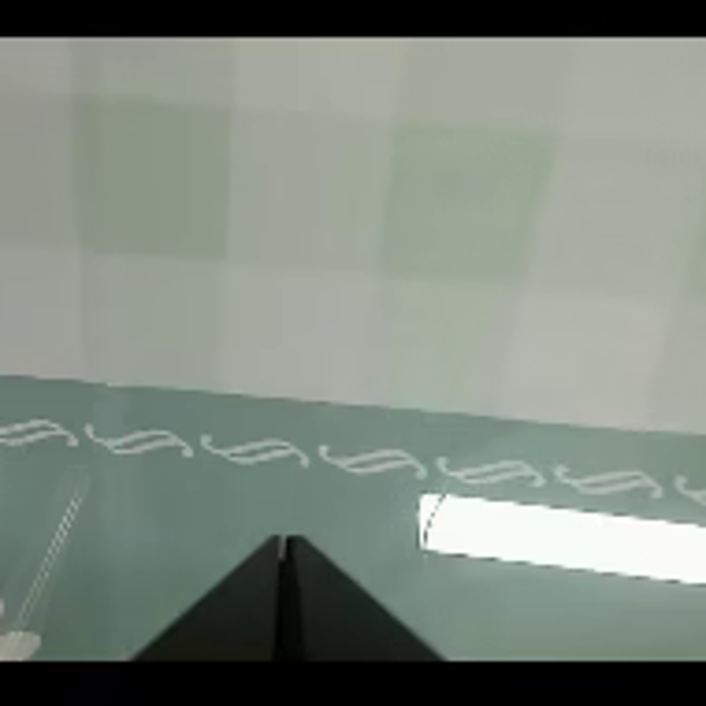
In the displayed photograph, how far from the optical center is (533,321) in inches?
9.81

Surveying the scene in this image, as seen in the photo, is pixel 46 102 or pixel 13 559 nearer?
pixel 46 102

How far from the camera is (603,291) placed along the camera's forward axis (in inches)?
9.69

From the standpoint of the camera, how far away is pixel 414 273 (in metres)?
0.24

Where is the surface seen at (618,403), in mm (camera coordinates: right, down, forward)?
(79, 15, 264)

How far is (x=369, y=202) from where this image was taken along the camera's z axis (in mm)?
230

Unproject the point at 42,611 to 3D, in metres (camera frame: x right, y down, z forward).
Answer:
(-0.113, 0.095, 0.300)

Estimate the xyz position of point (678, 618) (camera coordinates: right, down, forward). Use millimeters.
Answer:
(115, 95, 311)

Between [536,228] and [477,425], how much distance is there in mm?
64

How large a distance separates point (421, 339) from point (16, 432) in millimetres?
130

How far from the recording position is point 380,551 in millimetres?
291

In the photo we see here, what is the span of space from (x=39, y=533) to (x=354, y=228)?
0.499ft

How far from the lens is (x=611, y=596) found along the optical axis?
1.001 feet

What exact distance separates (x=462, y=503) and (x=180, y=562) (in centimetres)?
10.0

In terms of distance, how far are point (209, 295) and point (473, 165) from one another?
0.261ft

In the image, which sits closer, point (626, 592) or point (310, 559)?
point (310, 559)

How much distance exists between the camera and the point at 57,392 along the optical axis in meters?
0.25

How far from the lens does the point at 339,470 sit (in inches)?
10.75

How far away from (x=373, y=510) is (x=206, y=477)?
0.06 metres

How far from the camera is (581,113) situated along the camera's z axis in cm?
22.2
